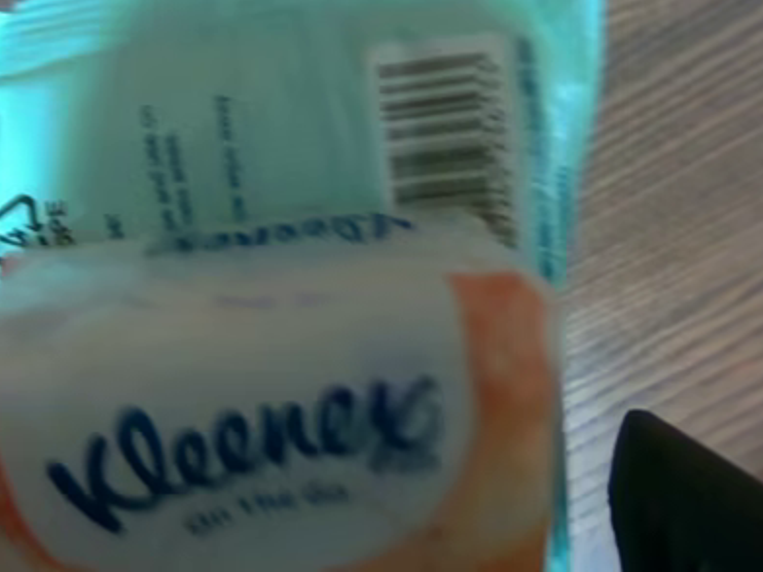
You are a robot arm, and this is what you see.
**Question:** Put a dot at the midpoint of the teal packet near [281, 84] and the barcode: is the barcode to the dot's left or right?
**Answer:** right

**Question:** Measured horizontally, which is nearer the left border of the photo: the barcode or the teal packet near [281, 84]?
**Answer:** the teal packet

